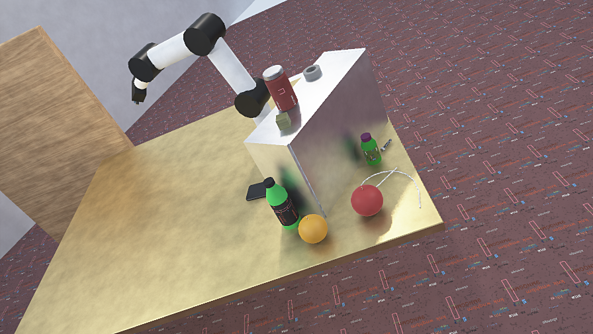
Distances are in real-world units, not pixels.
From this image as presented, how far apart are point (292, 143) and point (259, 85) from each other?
0.51 metres

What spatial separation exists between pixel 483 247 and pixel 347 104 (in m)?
0.89

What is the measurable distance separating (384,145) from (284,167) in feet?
1.21

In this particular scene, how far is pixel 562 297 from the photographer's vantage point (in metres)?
1.40

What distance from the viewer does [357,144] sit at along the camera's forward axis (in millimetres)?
1265

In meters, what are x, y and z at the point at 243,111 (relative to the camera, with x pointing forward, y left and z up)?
(1.481, 0.184, 0.196)

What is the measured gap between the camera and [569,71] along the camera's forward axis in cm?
224.1

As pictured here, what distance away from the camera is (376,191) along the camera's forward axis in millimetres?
1080

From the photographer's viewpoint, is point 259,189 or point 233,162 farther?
point 233,162

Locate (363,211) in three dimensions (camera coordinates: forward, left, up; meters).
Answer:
(1.077, -0.169, -0.112)

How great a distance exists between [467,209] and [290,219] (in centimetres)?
99.7

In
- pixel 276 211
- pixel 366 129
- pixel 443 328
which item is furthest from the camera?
pixel 443 328

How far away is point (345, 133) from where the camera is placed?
47.61 inches

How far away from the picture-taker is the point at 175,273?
4.076 feet

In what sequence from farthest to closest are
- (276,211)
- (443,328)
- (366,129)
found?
1. (443,328)
2. (366,129)
3. (276,211)

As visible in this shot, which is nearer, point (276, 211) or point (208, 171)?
point (276, 211)

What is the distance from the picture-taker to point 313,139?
3.588ft

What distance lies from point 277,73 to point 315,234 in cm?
42.4

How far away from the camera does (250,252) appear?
118.7 cm

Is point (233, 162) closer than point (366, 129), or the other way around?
point (366, 129)

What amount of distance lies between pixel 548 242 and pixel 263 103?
116.8 centimetres

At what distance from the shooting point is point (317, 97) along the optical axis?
114.1 cm

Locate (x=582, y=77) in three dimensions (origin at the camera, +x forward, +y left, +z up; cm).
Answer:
(216.5, -146.1, 45.5)
